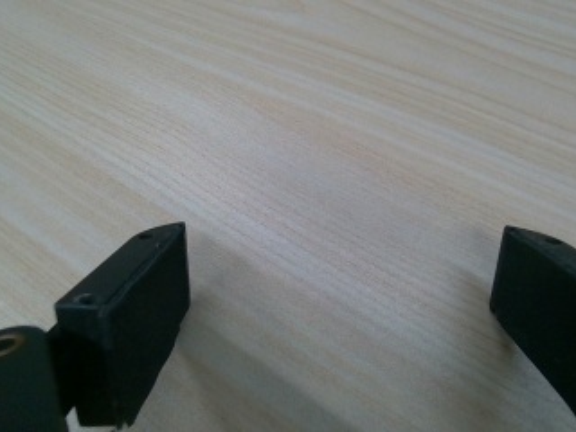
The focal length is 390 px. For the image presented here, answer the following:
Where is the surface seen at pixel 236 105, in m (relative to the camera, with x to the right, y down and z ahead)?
(-0.018, -0.039, 0.140)

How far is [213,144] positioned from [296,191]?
1.32 inches

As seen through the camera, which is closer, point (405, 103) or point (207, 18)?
point (405, 103)

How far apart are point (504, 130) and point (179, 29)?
131mm

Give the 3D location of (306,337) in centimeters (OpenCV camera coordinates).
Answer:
(0.5, 3.1, 10.1)

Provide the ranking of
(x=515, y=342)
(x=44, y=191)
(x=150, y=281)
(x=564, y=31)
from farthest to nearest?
1. (x=564, y=31)
2. (x=44, y=191)
3. (x=515, y=342)
4. (x=150, y=281)

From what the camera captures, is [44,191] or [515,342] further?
[44,191]

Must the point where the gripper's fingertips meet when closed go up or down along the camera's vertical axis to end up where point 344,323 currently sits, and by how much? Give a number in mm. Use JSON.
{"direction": "down", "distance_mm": 22}

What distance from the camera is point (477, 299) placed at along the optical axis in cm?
10.4

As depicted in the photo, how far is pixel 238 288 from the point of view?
0.108 m

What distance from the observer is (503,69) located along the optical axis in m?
0.144

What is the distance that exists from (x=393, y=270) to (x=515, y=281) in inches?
1.36

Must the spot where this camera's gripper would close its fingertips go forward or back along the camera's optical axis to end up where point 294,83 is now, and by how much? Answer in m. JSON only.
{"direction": "forward", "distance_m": 0.032}

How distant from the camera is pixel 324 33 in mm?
157

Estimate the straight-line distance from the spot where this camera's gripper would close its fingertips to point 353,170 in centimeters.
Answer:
2.6

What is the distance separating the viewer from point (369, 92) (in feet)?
0.462

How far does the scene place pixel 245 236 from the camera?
115 millimetres

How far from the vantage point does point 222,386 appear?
97 millimetres

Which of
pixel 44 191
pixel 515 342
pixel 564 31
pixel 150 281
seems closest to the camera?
pixel 150 281

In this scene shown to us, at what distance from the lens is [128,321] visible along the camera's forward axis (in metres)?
0.064

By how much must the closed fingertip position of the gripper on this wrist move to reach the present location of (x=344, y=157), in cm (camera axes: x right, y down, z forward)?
(0.6, -2.6, 1.6)

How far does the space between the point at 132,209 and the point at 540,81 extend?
0.493 feet

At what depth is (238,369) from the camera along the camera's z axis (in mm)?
98

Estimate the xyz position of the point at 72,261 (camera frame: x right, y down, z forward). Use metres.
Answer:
(-0.062, 0.013, 0.114)

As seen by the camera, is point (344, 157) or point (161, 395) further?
point (344, 157)

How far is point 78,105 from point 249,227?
8.2 centimetres
